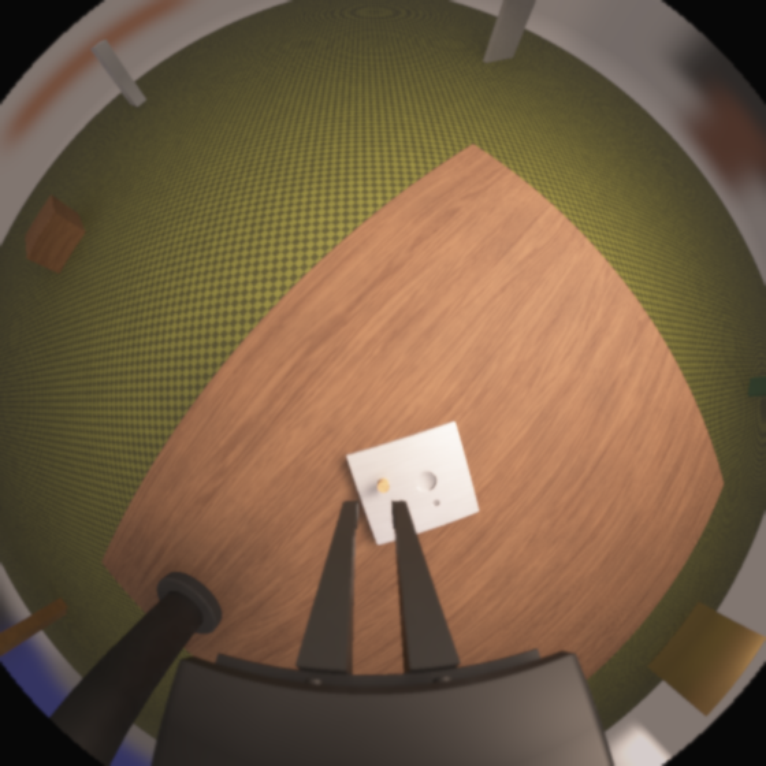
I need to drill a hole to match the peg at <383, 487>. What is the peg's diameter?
About 1.0 centimeters.
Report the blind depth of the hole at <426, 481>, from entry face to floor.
About 0.6 centimeters.
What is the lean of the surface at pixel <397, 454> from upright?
About 90°.
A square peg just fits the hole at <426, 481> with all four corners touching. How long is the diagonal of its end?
About 2.0 centimeters.
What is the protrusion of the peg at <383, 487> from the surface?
About 1.3 centimeters.
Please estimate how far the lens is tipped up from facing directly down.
About 4°.
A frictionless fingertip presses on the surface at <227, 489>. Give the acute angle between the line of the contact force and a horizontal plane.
About 90°.
